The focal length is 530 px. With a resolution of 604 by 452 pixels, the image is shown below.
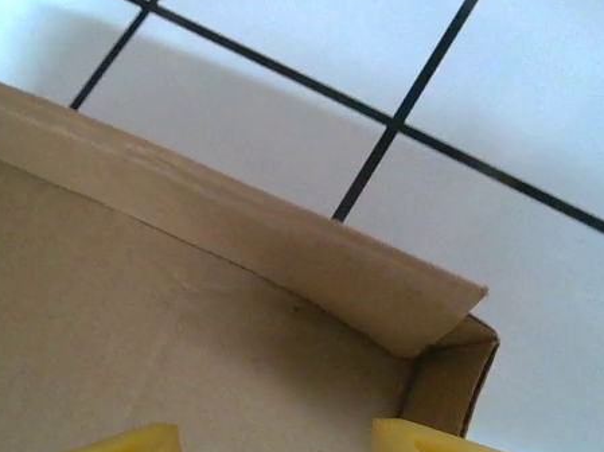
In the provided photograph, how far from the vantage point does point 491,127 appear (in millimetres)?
174

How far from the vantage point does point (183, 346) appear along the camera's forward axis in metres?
0.156

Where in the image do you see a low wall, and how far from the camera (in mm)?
[195,214], 140 mm

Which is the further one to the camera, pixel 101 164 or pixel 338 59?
pixel 338 59

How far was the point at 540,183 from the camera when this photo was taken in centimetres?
16.8

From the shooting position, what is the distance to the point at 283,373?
0.153 meters

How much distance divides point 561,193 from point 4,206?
0.586 ft

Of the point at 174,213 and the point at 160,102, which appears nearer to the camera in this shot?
the point at 174,213

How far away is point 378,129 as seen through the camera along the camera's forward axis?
175mm

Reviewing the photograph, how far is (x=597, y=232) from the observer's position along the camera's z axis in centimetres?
16.2

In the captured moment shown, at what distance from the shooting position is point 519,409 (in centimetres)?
14.8

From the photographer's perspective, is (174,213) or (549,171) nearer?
(174,213)

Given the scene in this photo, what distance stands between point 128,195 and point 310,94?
2.73 inches

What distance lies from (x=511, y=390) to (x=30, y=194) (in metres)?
0.162

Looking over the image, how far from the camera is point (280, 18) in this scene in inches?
7.47

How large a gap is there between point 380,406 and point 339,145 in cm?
8.1

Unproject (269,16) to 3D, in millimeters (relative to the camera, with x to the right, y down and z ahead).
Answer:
(-12, -73, 190)

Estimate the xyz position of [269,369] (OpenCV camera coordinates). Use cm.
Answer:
(-1.0, 4.2, 15.3)
